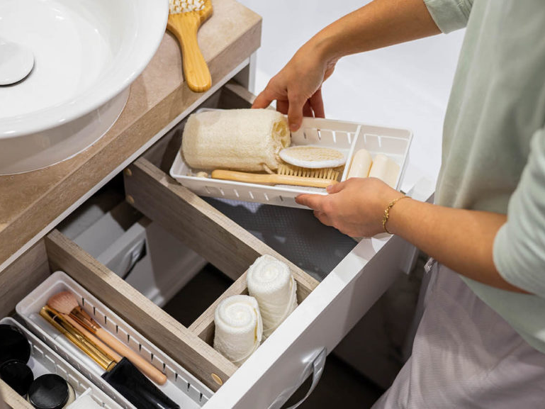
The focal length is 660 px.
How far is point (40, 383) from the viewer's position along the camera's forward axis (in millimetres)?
941

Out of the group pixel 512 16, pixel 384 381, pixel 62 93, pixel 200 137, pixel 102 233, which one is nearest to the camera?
pixel 512 16

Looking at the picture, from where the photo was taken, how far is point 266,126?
3.23 ft

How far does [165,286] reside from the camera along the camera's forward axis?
1.62 meters

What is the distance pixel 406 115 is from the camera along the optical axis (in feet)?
5.84

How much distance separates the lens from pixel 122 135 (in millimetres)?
908

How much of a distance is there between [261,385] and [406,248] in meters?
0.40

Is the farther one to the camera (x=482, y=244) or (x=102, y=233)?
(x=102, y=233)

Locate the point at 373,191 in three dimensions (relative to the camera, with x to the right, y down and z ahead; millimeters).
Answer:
(123, -16, 809)

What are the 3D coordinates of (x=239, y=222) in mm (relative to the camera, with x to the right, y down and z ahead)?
(-59, 31, 1171)

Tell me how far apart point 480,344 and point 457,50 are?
115 cm

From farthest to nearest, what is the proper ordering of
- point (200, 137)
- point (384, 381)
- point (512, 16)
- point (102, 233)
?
1. point (384, 381)
2. point (102, 233)
3. point (200, 137)
4. point (512, 16)

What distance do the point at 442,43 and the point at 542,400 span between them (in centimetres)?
119

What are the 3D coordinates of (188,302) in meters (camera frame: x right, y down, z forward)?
(-0.21, 0.25, 1.70)

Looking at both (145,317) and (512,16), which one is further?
(145,317)

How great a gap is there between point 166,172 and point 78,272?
291 mm

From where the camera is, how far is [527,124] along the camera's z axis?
613 millimetres

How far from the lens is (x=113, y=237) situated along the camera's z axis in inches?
51.9

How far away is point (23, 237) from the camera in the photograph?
849mm

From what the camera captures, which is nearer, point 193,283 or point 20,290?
point 20,290

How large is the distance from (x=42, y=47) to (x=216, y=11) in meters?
0.29

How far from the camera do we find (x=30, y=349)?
98 cm
